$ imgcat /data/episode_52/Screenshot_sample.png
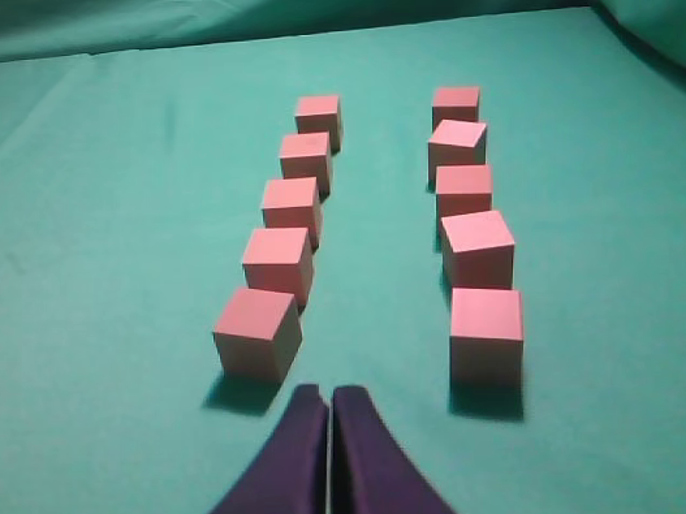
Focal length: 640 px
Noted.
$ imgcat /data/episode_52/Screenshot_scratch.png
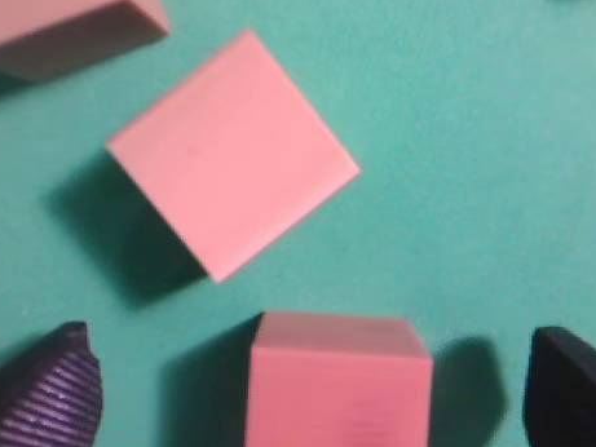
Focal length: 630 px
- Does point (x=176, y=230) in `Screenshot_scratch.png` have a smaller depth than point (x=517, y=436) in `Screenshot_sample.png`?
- yes
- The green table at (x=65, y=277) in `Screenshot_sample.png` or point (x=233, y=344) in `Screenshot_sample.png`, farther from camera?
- the green table at (x=65, y=277) in `Screenshot_sample.png`
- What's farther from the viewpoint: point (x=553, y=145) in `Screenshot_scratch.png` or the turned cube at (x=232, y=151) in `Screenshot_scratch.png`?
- point (x=553, y=145) in `Screenshot_scratch.png`
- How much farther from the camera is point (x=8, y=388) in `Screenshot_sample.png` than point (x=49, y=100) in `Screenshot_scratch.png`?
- 17.0 cm
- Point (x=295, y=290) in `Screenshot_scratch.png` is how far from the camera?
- ~13.5 cm
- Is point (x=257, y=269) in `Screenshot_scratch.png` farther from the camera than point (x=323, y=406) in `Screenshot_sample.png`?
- yes
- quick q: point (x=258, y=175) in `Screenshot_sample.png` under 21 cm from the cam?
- no
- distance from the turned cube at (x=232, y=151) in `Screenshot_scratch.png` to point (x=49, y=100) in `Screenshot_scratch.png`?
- ~5.2 cm
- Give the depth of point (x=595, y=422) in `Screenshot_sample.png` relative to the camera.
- ~25.8 cm
